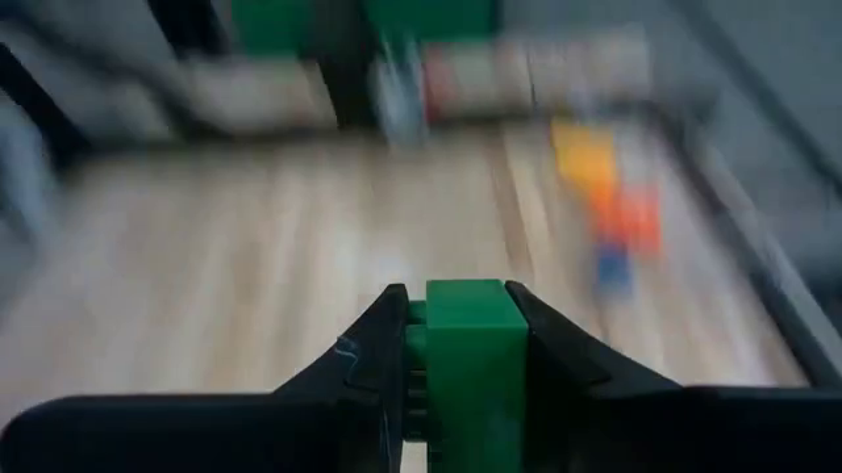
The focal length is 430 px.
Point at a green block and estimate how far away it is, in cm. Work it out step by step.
Pixel: (478, 330)
Endpoints: (426, 376), (524, 376)
Apparent size = 524 - 426 = 98 px
Physical size ≈ 1.9 cm
Depth = focal length × physical size / apparent size = 430 × 1.9 / 98 = 8.3 cm
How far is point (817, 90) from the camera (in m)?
1.450
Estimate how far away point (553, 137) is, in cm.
48.7
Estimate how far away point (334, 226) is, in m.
0.449
